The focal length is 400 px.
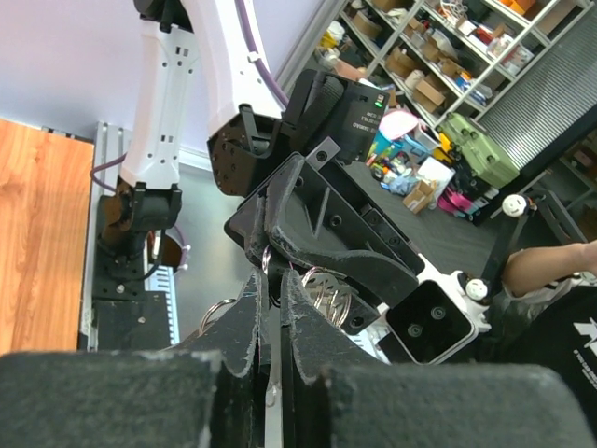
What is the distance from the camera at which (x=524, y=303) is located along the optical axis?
96.9 cm

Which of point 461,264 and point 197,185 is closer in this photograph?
point 197,185

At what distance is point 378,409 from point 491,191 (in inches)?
175.22

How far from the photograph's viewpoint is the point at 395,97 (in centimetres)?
455.5

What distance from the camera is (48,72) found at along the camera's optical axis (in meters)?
0.680

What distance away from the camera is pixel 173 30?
445mm

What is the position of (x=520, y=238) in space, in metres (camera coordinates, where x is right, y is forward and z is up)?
(0.493, 0.920, -0.033)

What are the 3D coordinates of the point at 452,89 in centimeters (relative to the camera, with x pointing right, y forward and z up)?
(157.1, 420.1, 137.8)

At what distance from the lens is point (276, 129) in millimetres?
312

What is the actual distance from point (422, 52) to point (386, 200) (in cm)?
199.3

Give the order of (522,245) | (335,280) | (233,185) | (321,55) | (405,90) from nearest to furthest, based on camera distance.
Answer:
(335,280), (233,185), (522,245), (405,90), (321,55)

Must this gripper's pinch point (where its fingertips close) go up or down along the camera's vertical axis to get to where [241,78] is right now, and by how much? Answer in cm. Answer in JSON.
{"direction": "up", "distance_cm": 14.7}

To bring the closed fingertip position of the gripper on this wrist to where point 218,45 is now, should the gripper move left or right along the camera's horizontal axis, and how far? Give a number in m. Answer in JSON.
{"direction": "left", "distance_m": 0.064}

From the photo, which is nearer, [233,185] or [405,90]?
[233,185]

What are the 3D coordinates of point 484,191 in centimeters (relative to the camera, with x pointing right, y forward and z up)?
(181.7, 403.6, 31.5)

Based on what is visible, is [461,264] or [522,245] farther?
[461,264]

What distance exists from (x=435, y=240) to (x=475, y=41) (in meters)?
2.204

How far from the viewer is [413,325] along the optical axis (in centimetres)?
25.6

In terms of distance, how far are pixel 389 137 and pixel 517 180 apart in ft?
4.487

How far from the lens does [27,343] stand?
0.448 m

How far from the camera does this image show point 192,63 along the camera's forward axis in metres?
0.479

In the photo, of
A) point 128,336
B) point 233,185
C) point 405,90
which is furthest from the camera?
point 405,90

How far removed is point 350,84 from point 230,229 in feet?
0.438

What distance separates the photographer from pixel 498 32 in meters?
4.078

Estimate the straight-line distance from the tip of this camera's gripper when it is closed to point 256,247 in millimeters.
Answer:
16

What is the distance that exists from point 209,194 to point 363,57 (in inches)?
193.43

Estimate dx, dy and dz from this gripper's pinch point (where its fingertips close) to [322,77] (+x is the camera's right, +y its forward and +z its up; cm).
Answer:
(2.5, 13.1, 11.9)
